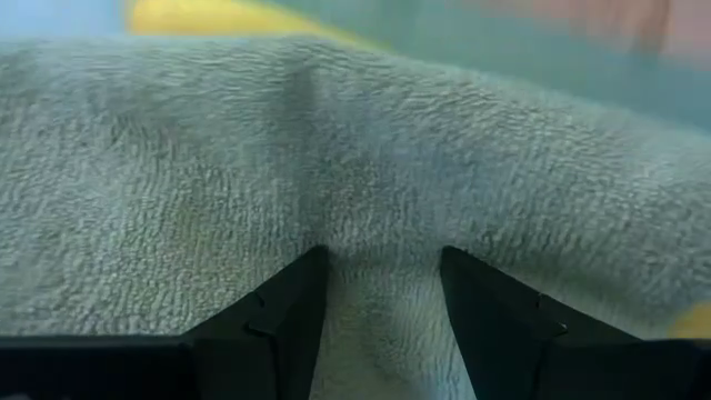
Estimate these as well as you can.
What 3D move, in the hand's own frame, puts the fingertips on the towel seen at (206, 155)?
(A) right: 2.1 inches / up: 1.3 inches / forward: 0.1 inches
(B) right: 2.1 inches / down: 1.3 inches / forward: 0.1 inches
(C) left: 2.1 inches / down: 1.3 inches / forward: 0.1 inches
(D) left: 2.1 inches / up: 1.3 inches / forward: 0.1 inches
D
